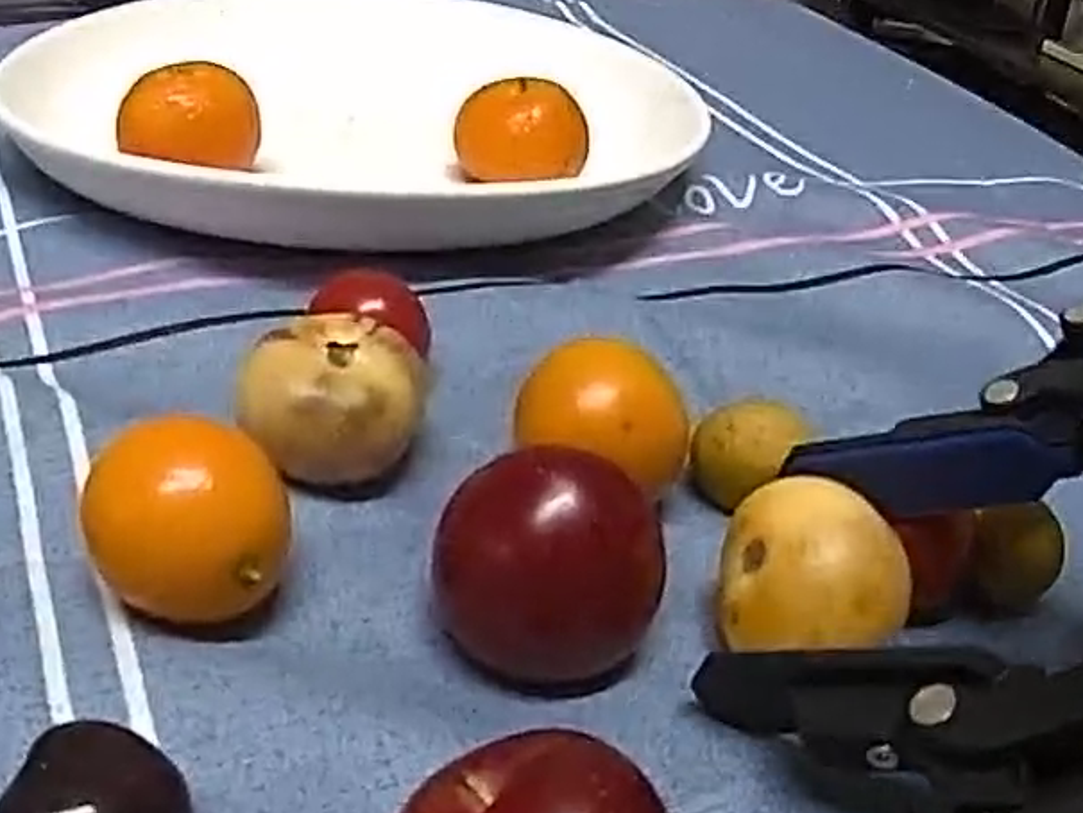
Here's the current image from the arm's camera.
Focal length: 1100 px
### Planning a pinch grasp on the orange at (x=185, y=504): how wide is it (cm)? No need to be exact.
About 4 centimetres, judging by the image.

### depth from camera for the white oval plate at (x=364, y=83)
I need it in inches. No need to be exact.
About 17 inches.

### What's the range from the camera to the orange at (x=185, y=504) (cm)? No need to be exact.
About 18 centimetres.

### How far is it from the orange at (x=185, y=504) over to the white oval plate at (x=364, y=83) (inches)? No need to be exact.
Around 12 inches.

